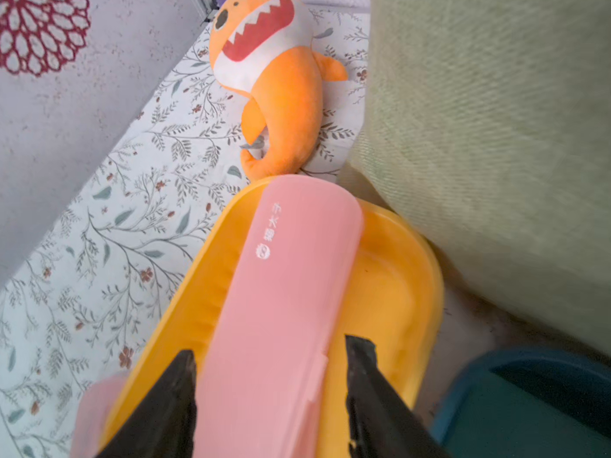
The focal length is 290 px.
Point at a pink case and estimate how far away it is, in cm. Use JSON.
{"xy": [260, 378], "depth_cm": 18.9}
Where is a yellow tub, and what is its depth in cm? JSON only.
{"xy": [391, 311], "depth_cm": 22.8}
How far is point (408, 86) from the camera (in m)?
0.14
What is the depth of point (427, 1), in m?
0.11
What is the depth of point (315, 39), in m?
0.38
